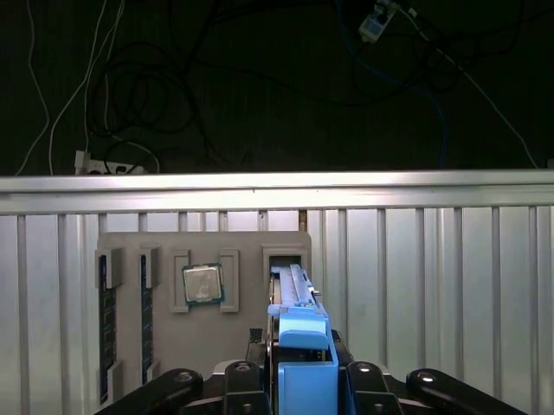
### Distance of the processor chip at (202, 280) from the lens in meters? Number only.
0.321

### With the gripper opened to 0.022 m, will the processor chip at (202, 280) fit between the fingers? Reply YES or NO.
NO

